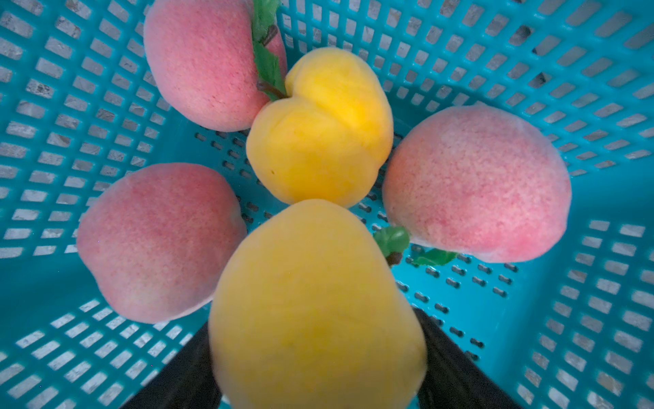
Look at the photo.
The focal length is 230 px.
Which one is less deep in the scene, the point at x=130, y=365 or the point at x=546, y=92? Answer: point at x=546, y=92
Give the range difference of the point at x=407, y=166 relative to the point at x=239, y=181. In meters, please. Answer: -0.064
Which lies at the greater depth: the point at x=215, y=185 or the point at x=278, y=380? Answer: point at x=215, y=185
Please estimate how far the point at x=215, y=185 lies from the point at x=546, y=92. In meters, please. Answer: 0.173
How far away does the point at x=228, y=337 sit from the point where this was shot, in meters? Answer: 0.068
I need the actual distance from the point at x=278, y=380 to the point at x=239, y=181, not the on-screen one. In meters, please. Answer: 0.135
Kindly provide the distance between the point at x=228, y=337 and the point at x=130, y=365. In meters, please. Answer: 0.115
